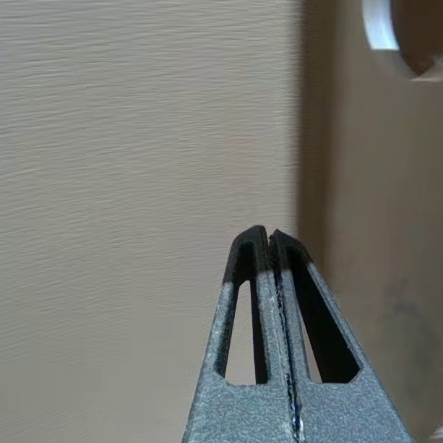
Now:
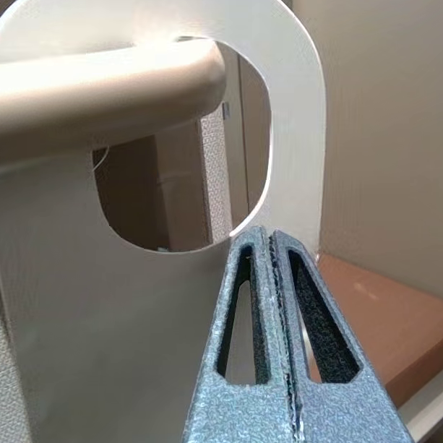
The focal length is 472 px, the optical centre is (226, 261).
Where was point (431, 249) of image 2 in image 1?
out of view
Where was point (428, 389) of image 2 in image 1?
out of view
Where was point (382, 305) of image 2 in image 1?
out of view
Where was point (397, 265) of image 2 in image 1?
out of view
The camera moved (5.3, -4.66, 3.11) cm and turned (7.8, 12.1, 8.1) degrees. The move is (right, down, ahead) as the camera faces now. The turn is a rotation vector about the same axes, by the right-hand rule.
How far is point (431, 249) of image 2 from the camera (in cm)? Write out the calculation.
Same point in image 1: out of view, so can't triangulate
Depth ~ 85.5 cm
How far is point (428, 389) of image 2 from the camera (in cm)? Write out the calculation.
Same point in image 1: out of view, so can't triangulate
Depth ~ 77.7 cm
